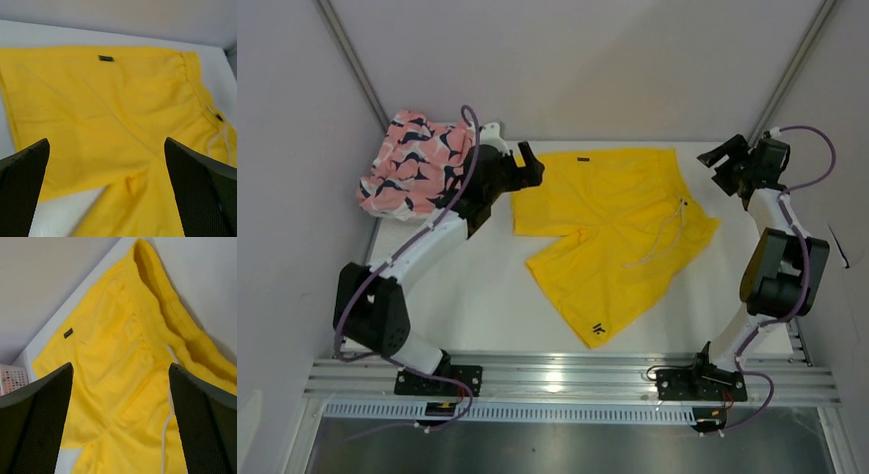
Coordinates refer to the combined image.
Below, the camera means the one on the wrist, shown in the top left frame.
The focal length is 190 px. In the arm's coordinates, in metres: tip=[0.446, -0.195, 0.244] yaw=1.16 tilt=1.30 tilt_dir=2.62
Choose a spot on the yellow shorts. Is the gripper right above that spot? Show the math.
Yellow shorts: pixel (107, 99)
Spot straight below the gripper: (60, 175)
Offset right in the image ≈ 0.088 m
Offset up in the image ≈ 0.165 m
Image right, in the arm's axes = (cos(yaw), sin(yaw)) = (cos(1.16), sin(1.16)) = (0.399, 0.917)
Image up, in the arm's axes = (-sin(yaw), cos(yaw)) = (-0.917, 0.399)
Move = offset right · image right + offset up · image up = 0.088 · (0.399, 0.917) + 0.165 · (-0.917, 0.399) = (-0.116, 0.147) m
Target = tip + move = (0.446, -0.195) + (-0.116, 0.147) = (0.330, -0.048) m
Length of the move = √((-0.116)² + 0.147²) = 0.187 m
Lined up (within 0.02 m)? 0.187 ≥ 0.02, so no
